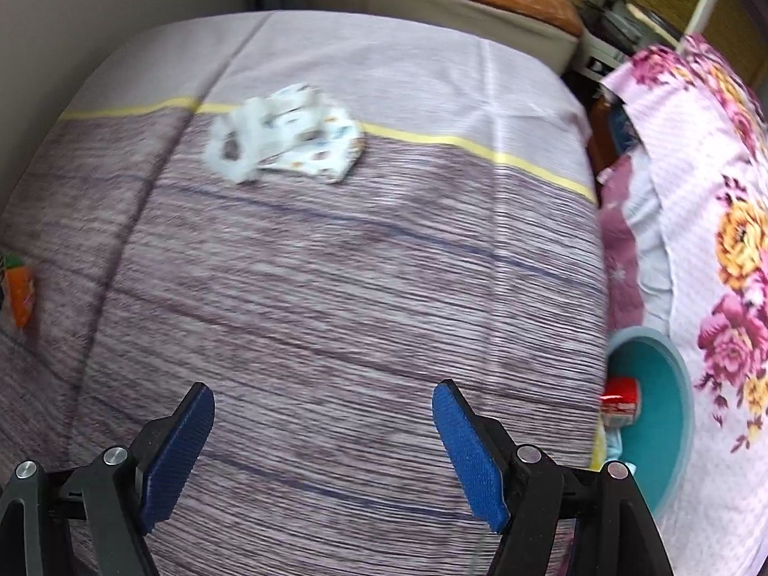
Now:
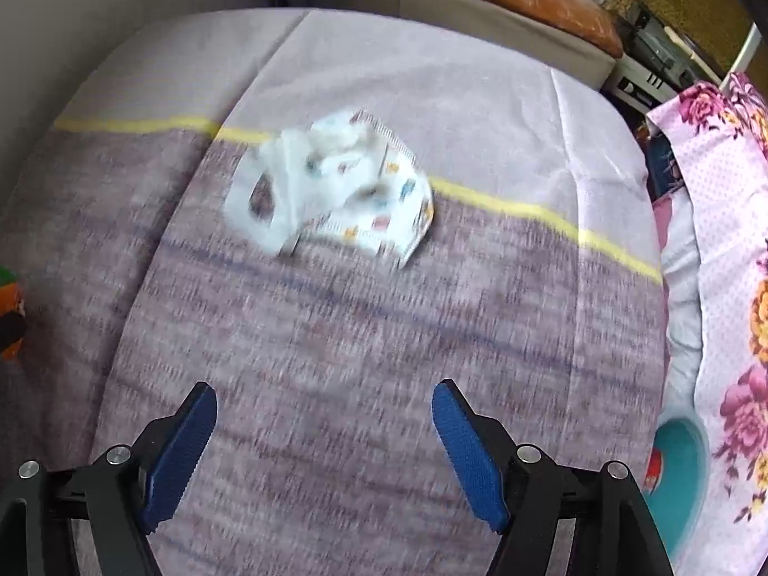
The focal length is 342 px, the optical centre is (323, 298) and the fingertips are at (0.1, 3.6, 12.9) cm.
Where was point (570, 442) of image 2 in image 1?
[504, 323]
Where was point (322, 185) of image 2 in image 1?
[275, 135]
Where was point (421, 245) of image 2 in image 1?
[353, 169]
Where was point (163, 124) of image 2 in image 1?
[155, 106]
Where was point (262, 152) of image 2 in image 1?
[232, 117]
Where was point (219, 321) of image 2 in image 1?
[197, 235]
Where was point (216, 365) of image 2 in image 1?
[194, 267]
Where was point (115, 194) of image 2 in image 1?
[117, 159]
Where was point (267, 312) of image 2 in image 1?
[234, 225]
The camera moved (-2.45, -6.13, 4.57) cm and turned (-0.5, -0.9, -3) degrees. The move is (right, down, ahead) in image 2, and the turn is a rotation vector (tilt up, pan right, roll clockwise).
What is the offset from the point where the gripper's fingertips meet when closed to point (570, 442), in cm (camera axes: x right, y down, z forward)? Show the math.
Match in image 1: (504, 323)
Lens distortion: too large to triangulate
Estimated depth ≈ 14.1 cm
Right of the camera ≈ 13.8 cm
Down from the camera ≈ 8.0 cm
Offset = (right, down, depth) - fingertips = (13.8, 8.0, 14.1) - (0.1, 3.6, 12.9) = (13.7, 4.4, 1.2) cm
Between the fingers? no
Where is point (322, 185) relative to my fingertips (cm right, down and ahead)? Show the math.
Match in image 1: (275, 135)
Lens distortion: too large to triangulate
Estimated depth ≈ 18.4 cm
Right of the camera ≈ -0.1 cm
Down from the camera ≈ -6.3 cm
Offset = (right, down, depth) - fingertips = (-0.1, -6.3, 18.4) - (0.1, 3.6, 12.9) = (-0.2, -9.9, 5.5) cm
Between the fingers? no
